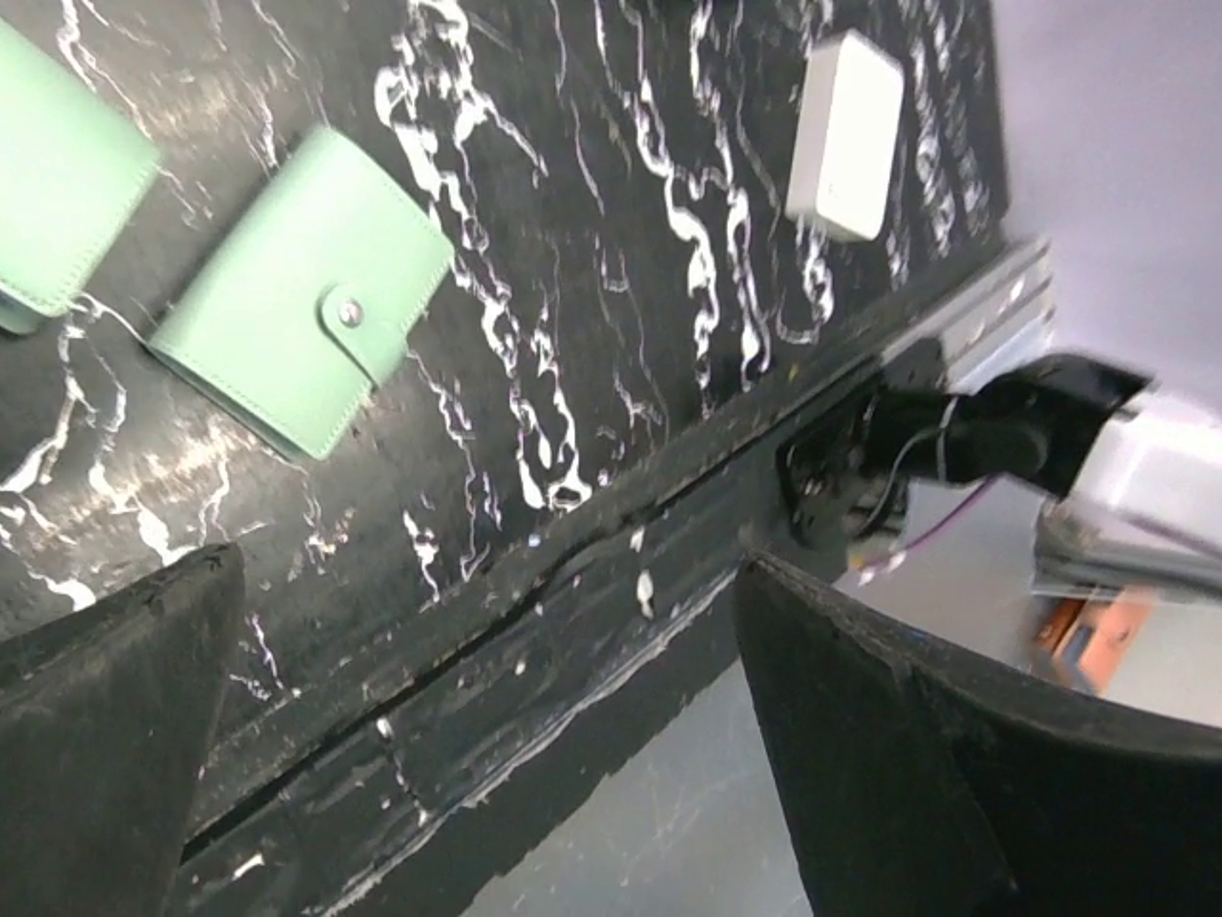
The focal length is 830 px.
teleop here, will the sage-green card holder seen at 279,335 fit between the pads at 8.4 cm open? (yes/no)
no

